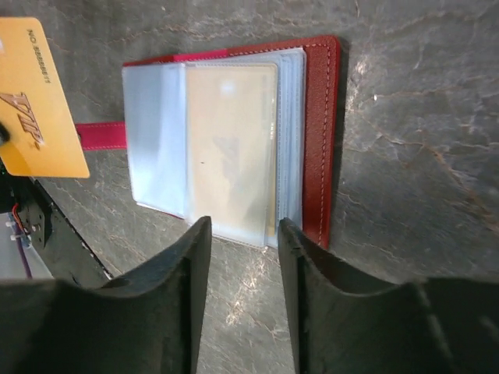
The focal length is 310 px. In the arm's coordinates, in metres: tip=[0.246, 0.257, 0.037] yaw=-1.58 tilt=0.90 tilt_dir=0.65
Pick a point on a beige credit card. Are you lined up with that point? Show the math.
Beige credit card: pixel (231, 99)
Going straight down, the gripper lands at: (260, 216)
Gap right in the image: about -0.016 m
Gap up in the image: about 0.060 m
Image right, in the arm's axes = (cos(yaw), sin(yaw)) = (cos(-1.58), sin(-1.58)) = (-0.009, -1.000)
Image up, in the arm's axes = (-sin(yaw), cos(yaw)) = (1.000, -0.009)
Move = gap right * image right + gap up * image up = -0.016 * (-0.009, -1.000) + 0.060 * (1.000, -0.009) = (0.060, 0.015) m
Goal = tip + move = (0.246, 0.257) + (0.060, 0.015) = (0.306, 0.272) m
Distance to move = sqrt(0.060^2 + 0.015^2) = 0.062 m
Lined up (within 0.02 m)? 0.062 >= 0.02, so no
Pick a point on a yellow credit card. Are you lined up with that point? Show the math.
Yellow credit card: pixel (44, 147)
Going straight down, the gripper lands at: (260, 216)
Gap right in the image: about -0.109 m
Gap up in the image: about 0.036 m
Image right, in the arm's axes = (cos(yaw), sin(yaw)) = (cos(-1.58), sin(-1.58)) = (-0.009, -1.000)
Image up, in the arm's axes = (-sin(yaw), cos(yaw)) = (1.000, -0.009)
Move = gap right * image right + gap up * image up = -0.109 * (-0.009, -1.000) + 0.036 * (1.000, -0.009) = (0.037, 0.109) m
Goal = tip + move = (0.246, 0.257) + (0.037, 0.109) = (0.283, 0.366) m
Distance to move = sqrt(0.037^2 + 0.109^2) = 0.115 m
Lined up (within 0.02 m)? 0.115 >= 0.02, so no
